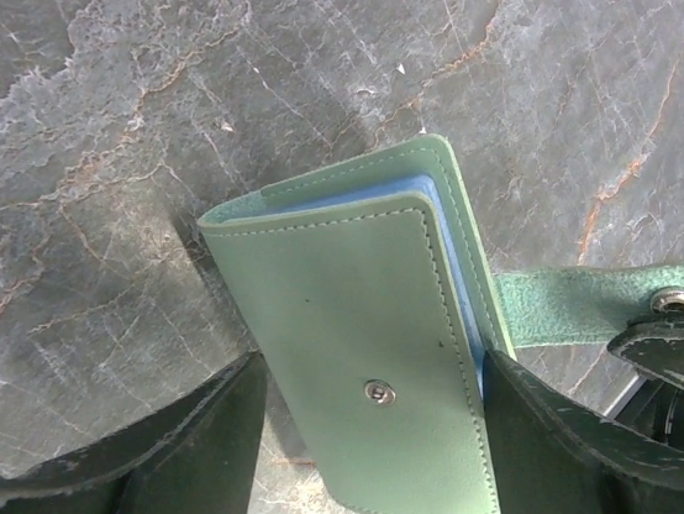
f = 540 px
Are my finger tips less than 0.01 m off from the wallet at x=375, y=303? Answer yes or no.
No.
